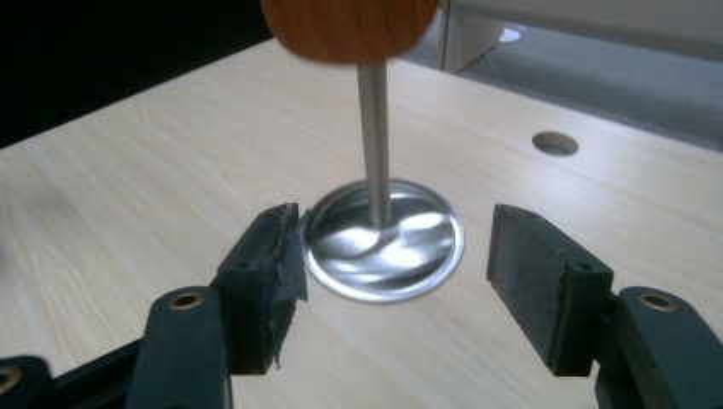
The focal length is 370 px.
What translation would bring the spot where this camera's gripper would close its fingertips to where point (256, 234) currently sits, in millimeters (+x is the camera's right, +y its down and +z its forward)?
(-32, 0, -29)

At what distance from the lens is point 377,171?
0.931 feet

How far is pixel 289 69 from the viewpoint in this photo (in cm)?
58.7

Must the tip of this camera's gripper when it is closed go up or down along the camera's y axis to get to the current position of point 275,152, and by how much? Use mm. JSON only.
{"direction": "up", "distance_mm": 67}

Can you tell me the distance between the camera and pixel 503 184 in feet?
1.22

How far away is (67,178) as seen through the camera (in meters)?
0.43

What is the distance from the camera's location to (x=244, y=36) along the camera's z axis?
115.4 centimetres

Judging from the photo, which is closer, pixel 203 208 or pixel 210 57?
pixel 203 208

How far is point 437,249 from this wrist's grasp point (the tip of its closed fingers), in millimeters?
211

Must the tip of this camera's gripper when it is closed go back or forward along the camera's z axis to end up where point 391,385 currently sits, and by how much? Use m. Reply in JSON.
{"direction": "forward", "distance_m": 0.133}

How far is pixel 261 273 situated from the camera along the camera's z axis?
6.9cm

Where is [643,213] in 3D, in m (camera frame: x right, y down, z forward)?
(0.258, 0.009, 0.335)

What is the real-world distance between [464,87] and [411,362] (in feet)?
1.28

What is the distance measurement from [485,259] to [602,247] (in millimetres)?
101

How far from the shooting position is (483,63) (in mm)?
2103

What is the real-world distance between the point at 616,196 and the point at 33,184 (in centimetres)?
62.2

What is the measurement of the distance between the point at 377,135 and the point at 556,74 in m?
2.12

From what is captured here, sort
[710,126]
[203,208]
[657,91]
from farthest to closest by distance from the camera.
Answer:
[657,91] → [710,126] → [203,208]

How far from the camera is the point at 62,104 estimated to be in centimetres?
82.3

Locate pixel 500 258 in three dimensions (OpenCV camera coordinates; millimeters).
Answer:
(36, 14, 97)

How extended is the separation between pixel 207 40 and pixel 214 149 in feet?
2.52

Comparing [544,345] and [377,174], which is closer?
[544,345]

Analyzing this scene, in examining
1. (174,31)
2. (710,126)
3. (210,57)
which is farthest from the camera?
(710,126)

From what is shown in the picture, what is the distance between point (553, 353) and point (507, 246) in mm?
27

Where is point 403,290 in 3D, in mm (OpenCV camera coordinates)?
(33, 68, 291)

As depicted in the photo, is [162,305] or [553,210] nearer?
[162,305]

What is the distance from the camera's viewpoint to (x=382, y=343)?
266mm
